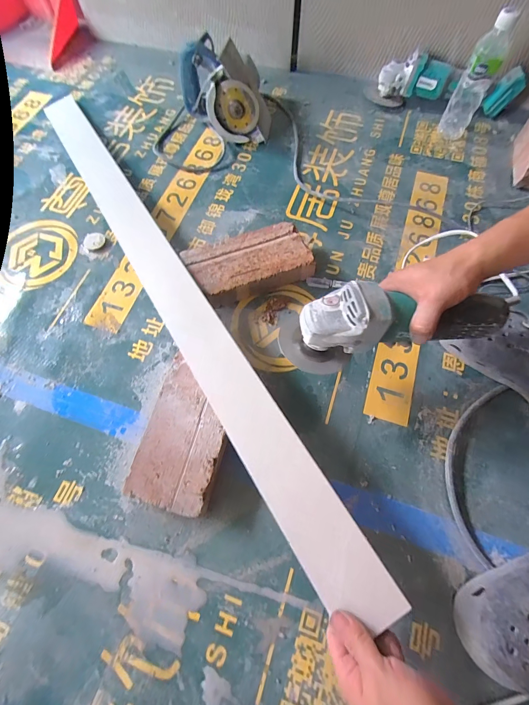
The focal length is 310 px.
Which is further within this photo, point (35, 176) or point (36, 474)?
point (35, 176)

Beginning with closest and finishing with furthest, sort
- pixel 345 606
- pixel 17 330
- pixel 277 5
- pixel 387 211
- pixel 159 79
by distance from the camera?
pixel 345 606, pixel 17 330, pixel 387 211, pixel 277 5, pixel 159 79

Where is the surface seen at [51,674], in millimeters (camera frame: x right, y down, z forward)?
(-249, 376, 362)

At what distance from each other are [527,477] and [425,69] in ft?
2.779

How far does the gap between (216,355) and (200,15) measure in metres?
0.896

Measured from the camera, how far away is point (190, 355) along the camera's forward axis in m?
0.450

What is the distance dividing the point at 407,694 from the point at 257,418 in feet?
0.918

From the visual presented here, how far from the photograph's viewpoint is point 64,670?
363mm

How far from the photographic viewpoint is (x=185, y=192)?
0.654 meters

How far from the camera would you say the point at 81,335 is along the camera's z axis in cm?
53.3

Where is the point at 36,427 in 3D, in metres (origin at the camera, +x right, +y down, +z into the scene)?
(-0.349, 0.115, 0.474)

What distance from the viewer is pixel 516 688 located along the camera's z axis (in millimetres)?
329

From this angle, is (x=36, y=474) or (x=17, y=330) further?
(x=17, y=330)

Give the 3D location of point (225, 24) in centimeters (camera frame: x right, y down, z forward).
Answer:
(-9.6, -81.0, 76.7)

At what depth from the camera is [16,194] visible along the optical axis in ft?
2.135

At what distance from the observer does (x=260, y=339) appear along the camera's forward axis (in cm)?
52.7

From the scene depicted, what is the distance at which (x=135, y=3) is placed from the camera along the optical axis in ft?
2.581

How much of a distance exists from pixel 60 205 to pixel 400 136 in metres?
0.773

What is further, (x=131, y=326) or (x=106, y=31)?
(x=106, y=31)

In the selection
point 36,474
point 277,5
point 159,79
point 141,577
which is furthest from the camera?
point 159,79

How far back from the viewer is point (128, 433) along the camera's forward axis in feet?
1.543

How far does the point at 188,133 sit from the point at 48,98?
0.387 metres

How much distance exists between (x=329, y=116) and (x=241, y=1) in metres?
0.322
